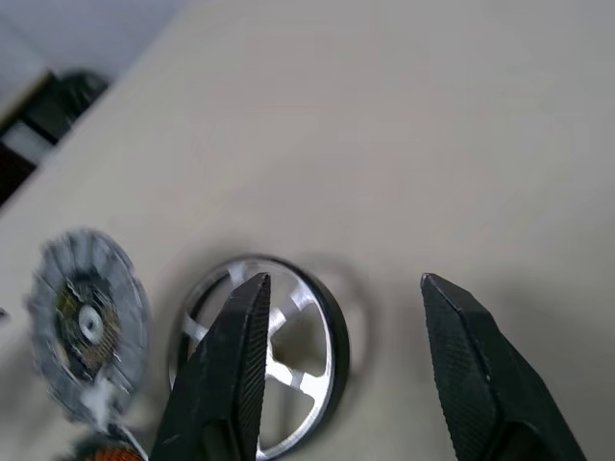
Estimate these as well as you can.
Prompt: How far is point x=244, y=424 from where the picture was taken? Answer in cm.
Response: 6.5 centimetres.

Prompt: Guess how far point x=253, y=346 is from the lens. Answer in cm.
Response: Around 7.5 centimetres.

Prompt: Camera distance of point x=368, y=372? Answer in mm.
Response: 138 millimetres or so.

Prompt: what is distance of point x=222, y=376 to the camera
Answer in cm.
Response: 6.6 centimetres.

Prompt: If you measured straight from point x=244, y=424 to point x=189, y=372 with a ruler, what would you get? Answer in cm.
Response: Roughly 1.3 centimetres.

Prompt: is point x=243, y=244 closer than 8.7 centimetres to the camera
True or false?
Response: false

